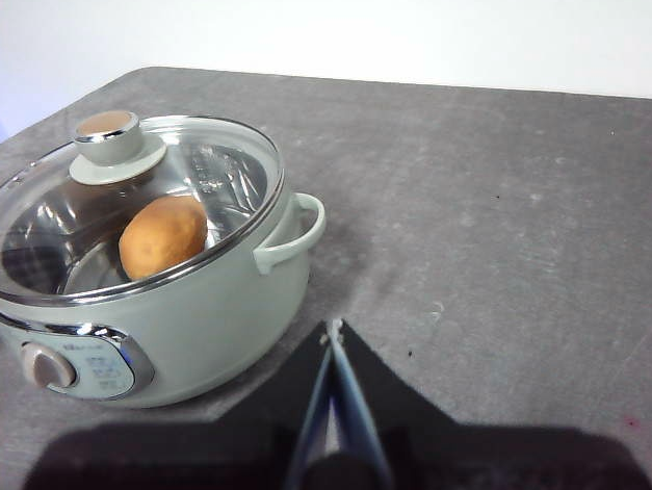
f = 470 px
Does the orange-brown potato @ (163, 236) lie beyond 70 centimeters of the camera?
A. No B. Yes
A
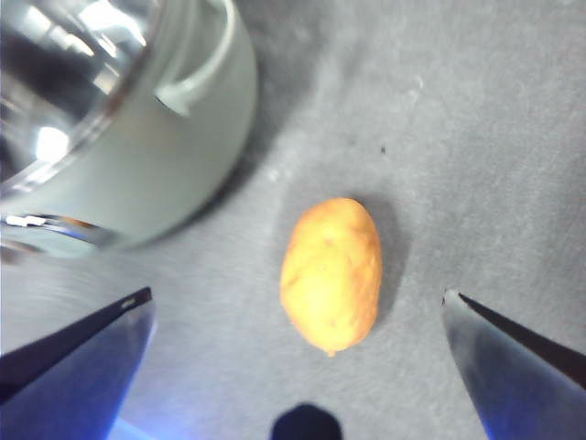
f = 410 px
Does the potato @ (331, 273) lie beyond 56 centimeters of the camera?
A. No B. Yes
A
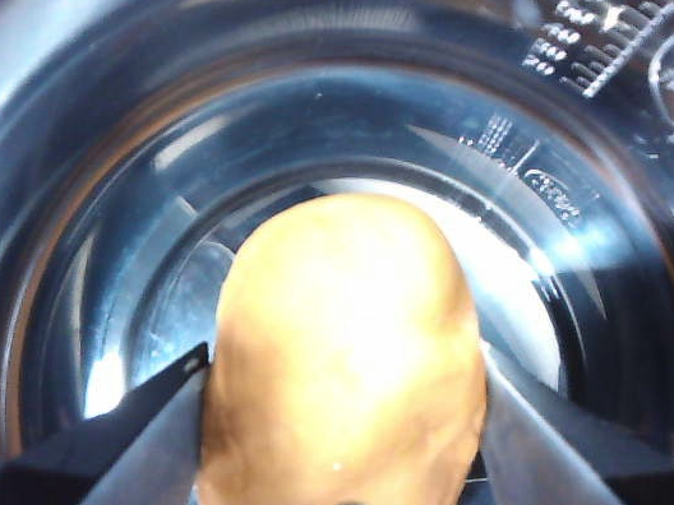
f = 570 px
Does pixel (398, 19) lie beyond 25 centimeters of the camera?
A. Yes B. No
B
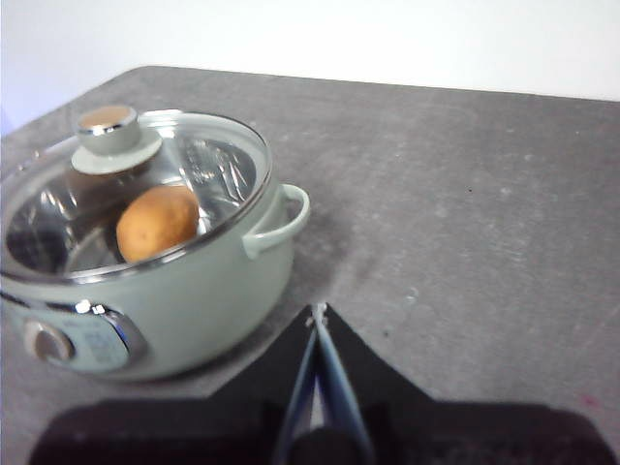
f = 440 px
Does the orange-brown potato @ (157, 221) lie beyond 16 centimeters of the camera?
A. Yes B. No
A
